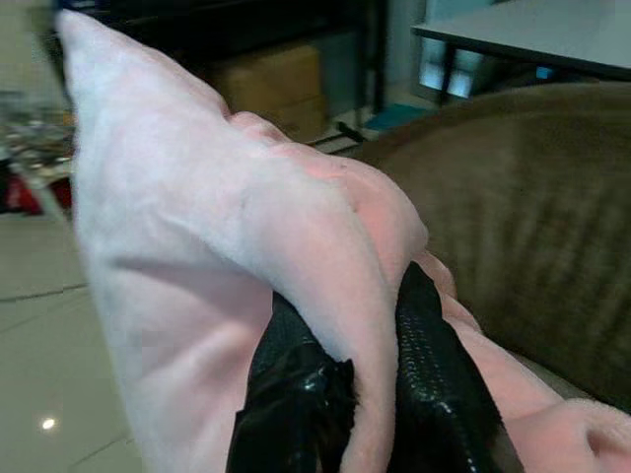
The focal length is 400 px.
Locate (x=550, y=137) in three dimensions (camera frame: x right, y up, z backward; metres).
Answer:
(0.301, 0.126, -0.518)

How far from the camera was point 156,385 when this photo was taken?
0.126m

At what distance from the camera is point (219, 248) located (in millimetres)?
95

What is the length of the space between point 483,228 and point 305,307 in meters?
0.546

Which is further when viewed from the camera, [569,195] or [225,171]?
[569,195]

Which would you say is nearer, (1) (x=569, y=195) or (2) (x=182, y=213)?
(2) (x=182, y=213)

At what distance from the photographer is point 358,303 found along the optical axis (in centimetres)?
6.1

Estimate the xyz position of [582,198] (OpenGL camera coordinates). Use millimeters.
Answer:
(331, 45, -501)

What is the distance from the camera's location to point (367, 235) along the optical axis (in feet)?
0.230

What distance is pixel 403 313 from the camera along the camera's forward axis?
6.5 cm

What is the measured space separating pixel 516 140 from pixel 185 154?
52.2 centimetres

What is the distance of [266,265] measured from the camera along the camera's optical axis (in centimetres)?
7.1

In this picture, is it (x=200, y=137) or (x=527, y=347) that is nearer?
(x=200, y=137)

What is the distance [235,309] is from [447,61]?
0.891 metres

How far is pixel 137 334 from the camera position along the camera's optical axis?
12.9 cm

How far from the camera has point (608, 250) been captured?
0.493 meters

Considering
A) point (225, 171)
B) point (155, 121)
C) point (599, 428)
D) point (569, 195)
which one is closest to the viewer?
point (599, 428)

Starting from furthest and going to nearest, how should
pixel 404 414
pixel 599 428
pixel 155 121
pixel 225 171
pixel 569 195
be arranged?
pixel 569 195, pixel 155 121, pixel 225 171, pixel 599 428, pixel 404 414

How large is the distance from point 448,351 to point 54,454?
116.2 cm

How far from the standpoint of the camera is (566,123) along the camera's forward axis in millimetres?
512

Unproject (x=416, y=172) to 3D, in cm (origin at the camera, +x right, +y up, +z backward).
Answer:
(13.4, 8.3, -54.4)
